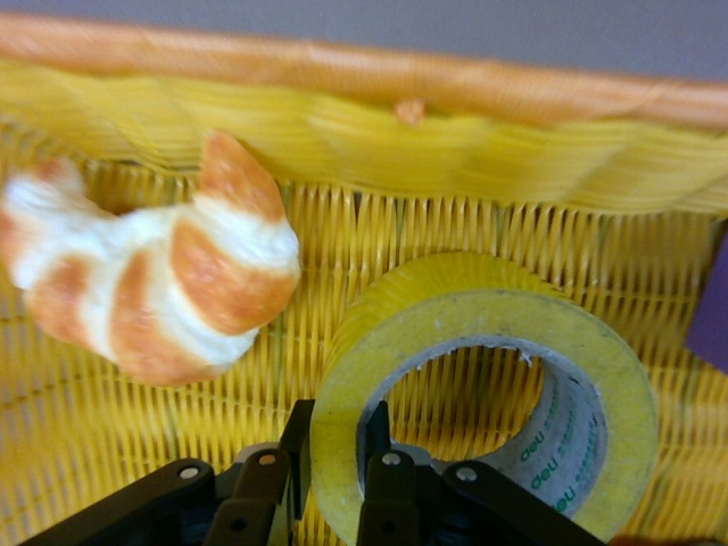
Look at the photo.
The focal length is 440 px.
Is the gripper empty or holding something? Gripping the side of the yellow ring
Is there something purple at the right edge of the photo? Yes, part of a purple object shows at the right edge.
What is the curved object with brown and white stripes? A croissant, possibly a toy one
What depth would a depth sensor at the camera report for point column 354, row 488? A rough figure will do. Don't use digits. six inches
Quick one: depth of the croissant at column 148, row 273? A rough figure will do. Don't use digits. six inches
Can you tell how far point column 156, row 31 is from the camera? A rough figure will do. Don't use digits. four inches
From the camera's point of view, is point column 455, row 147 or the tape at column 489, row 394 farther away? the tape at column 489, row 394
